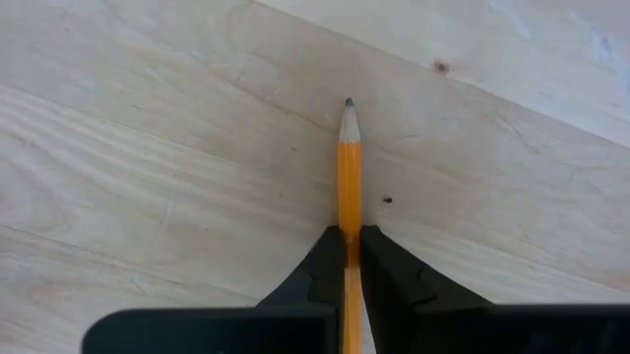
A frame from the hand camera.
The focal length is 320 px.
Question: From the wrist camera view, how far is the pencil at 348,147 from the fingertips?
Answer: 3.4 centimeters.

